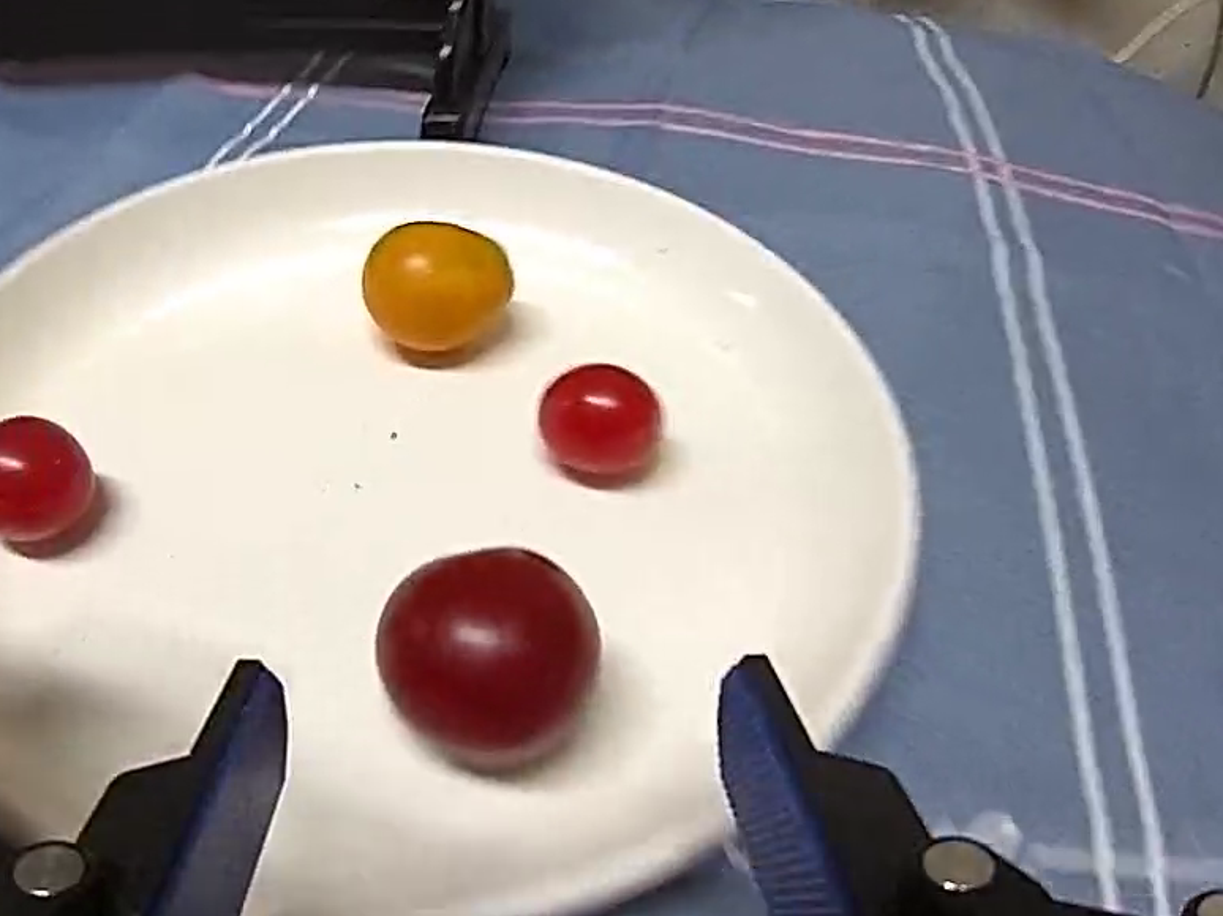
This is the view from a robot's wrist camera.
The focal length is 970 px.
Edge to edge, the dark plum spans 0.04 metres.
